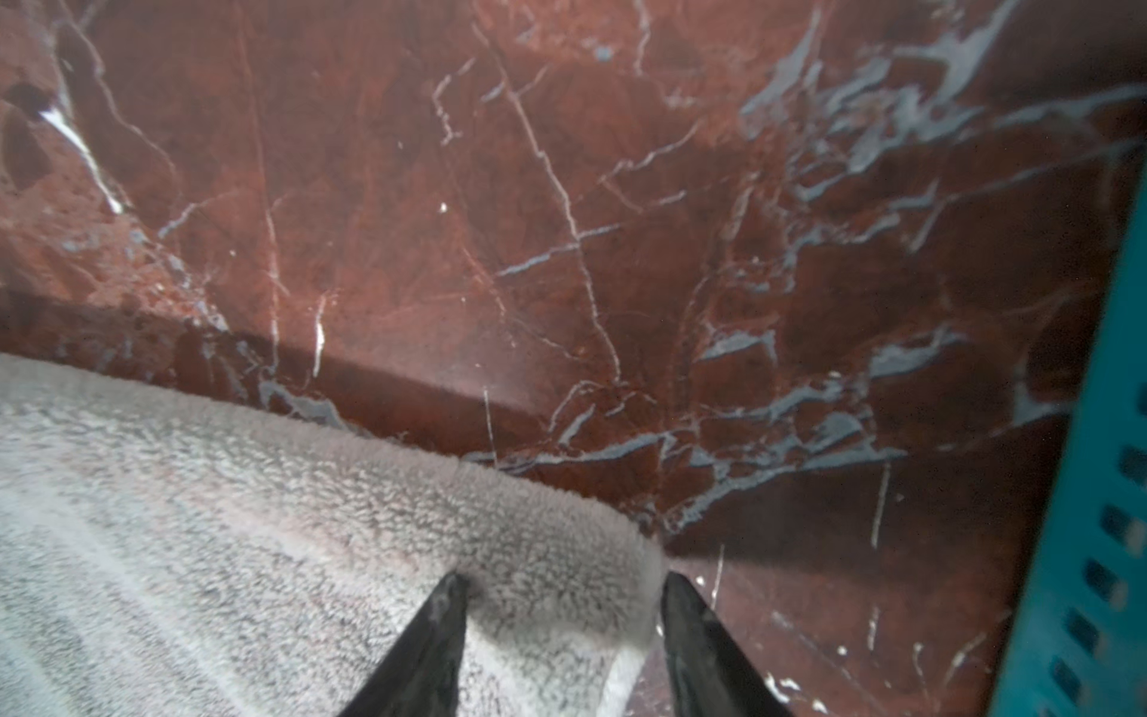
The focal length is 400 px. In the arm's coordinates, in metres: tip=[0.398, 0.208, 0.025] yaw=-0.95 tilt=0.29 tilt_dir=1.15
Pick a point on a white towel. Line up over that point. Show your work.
White towel: pixel (229, 548)
Going straight down, the gripper lands at: (554, 591)
Gap right in the picture ≈ -0.091 m
Gap up in the picture ≈ -0.002 m
Picture right, in the arm's axes = (cos(yaw), sin(yaw)) = (cos(-0.95), sin(-0.95)) = (0.582, -0.813)
Picture up, in the arm's axes = (-sin(yaw), cos(yaw)) = (0.813, 0.582)
Move = gap right × picture right + gap up × picture up = -0.091 × (0.582, -0.813) + (-0.002) × (0.813, 0.582) = (-0.055, 0.073) m
Target = tip + move = (0.398, 0.208) + (-0.055, 0.073) = (0.343, 0.281) m
Distance to move = √((-0.055)² + 0.073²) = 0.091 m
Lined up already (within 0.02 m)? 0.091 ≥ 0.02, so no
